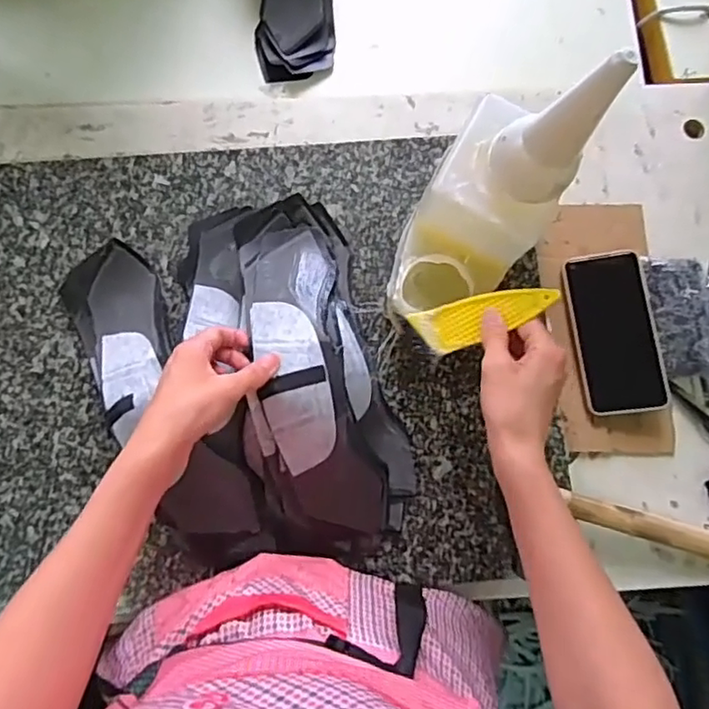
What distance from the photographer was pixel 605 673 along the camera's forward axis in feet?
1.323

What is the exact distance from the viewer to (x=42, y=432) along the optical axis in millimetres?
584

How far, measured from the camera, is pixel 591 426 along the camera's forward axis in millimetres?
630

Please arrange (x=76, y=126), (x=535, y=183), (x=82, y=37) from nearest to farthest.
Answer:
1. (x=535, y=183)
2. (x=76, y=126)
3. (x=82, y=37)

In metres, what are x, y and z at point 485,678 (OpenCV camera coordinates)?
(0.108, 0.269, 0.542)

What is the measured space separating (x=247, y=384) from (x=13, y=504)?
0.909 feet

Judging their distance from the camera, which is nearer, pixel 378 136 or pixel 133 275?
pixel 133 275

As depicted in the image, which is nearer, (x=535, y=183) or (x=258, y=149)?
(x=535, y=183)

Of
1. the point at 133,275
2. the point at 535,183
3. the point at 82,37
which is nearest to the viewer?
the point at 535,183

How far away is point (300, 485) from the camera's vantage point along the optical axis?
547 millimetres

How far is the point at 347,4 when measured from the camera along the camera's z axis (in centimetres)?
70.9

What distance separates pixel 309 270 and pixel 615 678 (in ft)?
1.227

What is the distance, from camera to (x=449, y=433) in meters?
0.608

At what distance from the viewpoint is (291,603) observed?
1.596ft

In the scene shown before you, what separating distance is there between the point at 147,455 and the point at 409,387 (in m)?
0.275

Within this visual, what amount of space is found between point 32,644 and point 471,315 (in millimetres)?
391

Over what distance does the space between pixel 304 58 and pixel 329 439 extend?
0.443 metres

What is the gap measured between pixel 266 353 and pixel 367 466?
135 millimetres

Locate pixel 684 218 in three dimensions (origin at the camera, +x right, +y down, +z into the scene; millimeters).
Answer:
(357, -149, 668)

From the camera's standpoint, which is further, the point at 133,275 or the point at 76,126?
the point at 76,126

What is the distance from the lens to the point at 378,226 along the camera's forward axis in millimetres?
630

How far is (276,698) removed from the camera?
0.301 meters

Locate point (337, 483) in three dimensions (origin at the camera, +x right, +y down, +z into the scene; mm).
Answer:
(-16, 111, 547)
